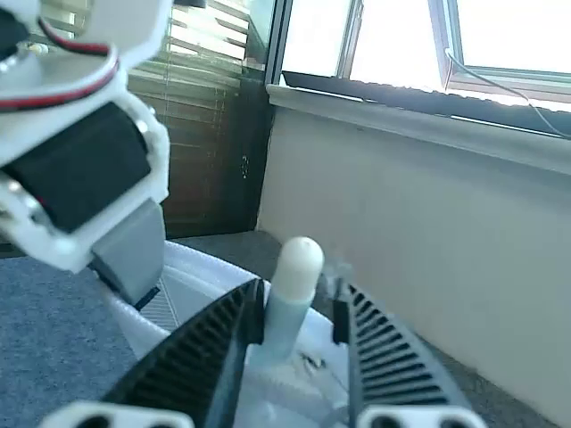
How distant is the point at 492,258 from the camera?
44.8cm

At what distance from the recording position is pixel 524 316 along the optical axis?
1.418 ft

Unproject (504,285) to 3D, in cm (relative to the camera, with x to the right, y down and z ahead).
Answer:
(22.9, 7.8, 44.4)

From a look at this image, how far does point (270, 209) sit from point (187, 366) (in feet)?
2.210

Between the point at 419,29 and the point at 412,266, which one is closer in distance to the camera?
the point at 412,266

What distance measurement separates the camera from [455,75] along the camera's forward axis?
36.85 inches

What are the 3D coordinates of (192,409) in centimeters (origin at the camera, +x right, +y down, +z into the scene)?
(-2.0, 3.8, 7.9)

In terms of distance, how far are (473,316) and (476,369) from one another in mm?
64

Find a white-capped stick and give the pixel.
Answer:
[298,263]

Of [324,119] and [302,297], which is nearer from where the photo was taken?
[302,297]

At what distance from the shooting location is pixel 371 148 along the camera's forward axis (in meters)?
0.553

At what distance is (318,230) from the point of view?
66.3 centimetres

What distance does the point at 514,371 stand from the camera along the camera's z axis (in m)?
0.444

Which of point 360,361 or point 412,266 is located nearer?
point 360,361

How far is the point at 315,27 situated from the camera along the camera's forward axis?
0.693m

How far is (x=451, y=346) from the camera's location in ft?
1.634

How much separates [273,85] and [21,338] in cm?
48.8

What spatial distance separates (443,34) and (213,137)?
561 mm
